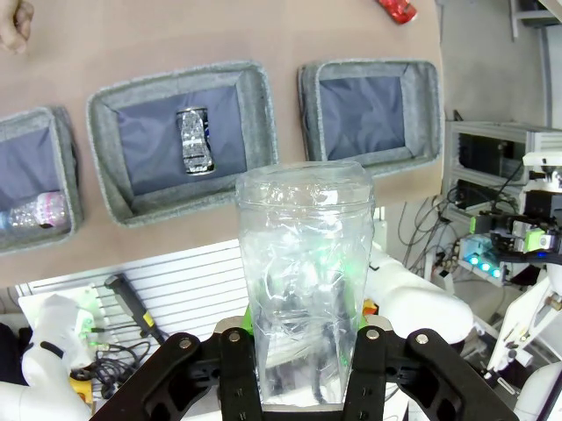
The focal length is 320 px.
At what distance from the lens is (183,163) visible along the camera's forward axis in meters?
0.54

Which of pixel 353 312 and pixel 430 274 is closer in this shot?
pixel 353 312

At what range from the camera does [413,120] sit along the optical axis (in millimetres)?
653

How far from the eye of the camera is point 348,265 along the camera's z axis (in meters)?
0.10

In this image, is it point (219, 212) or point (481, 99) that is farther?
point (481, 99)

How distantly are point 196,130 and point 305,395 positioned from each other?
0.45 metres

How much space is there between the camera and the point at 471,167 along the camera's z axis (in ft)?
5.68

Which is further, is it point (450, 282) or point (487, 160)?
point (450, 282)

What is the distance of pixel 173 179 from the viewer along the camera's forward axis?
0.54 m

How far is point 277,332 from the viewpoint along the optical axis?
109 millimetres

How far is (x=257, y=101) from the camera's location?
0.53 meters

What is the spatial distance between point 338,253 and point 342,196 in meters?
0.02

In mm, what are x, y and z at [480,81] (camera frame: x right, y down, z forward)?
(1401, -952, 1824)

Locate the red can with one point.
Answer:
(398, 10)

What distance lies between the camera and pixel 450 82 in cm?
173.9

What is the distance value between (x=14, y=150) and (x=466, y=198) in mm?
2144

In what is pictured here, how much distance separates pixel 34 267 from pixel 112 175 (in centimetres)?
27.1

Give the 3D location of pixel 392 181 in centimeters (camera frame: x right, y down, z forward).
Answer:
(24.8, -7.7, 69.8)
